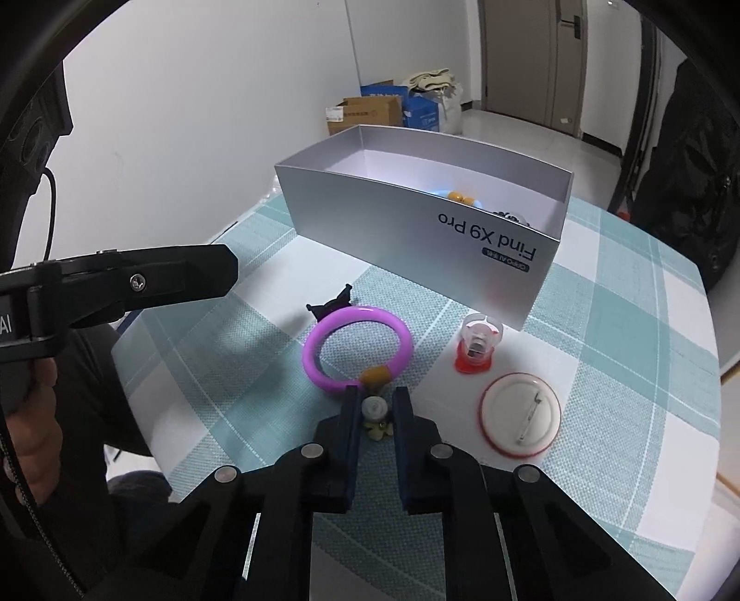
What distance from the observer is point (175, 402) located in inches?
5.30

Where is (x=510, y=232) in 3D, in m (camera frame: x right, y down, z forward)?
(0.055, -0.037, 0.105)

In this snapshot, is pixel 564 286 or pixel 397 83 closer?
pixel 564 286

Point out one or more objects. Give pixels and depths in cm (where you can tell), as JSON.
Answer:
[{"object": "small clear-and-red plastic trinket", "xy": [478, 347]}, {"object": "open silver cardboard box", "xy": [416, 231], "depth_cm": 13.9}, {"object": "teal-and-white checked tablecloth", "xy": [624, 333]}]

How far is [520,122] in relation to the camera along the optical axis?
5.250ft

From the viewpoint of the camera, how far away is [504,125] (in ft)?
5.07

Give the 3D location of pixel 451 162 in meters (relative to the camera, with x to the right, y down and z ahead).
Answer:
(0.057, -0.120, 0.188)

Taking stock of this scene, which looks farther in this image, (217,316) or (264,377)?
(217,316)

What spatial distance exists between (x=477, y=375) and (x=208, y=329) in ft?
0.54

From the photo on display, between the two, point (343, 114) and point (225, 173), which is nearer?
point (225, 173)

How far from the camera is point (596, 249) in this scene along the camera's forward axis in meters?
0.17

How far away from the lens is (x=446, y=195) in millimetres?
207

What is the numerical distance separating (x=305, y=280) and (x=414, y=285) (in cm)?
7.1

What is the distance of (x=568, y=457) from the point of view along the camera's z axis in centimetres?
9.7

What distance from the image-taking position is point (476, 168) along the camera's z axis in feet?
0.59

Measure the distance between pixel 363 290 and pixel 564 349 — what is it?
12.3cm

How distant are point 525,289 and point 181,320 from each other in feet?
0.72

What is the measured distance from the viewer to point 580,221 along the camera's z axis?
0.20 metres
